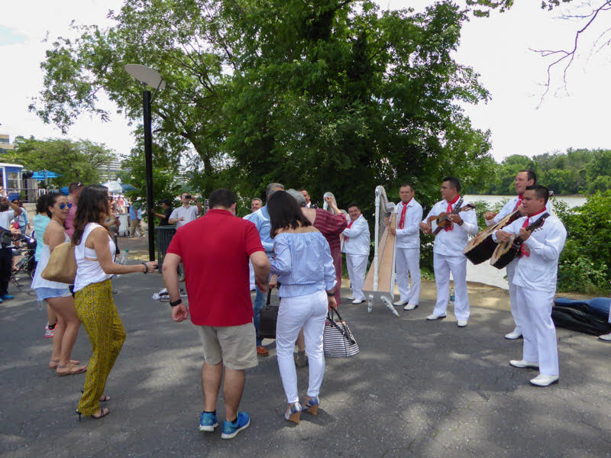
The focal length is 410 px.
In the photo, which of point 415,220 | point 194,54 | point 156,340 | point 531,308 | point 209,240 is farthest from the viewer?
point 194,54

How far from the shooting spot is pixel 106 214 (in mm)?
3318

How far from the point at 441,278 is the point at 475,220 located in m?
0.97

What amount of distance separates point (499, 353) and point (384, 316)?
6.08ft

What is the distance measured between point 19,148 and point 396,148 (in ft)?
155

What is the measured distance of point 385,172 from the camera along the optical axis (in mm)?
12898

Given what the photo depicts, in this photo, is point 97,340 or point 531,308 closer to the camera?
point 97,340

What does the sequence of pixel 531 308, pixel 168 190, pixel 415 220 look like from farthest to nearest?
pixel 168 190 > pixel 415 220 > pixel 531 308

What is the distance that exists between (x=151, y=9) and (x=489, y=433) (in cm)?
1857

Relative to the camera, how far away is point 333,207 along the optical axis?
5.79 meters

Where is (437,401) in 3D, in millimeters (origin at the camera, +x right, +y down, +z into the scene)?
(1170, 1536, 3609)

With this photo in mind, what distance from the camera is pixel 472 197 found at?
3781 cm

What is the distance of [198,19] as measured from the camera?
54.8ft

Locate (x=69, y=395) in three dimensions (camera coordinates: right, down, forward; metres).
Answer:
(-2.20, 1.54, 3.78)

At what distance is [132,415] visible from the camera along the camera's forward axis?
3404mm

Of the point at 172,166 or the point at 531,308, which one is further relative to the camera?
the point at 172,166

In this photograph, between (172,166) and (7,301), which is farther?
(172,166)

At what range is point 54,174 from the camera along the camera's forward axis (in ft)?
113

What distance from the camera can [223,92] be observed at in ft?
55.7

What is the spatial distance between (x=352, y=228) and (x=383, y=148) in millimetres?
6671

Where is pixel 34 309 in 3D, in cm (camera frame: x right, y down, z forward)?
(-454, 135, 681)

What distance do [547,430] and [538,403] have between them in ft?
1.49

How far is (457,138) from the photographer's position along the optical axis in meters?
13.0
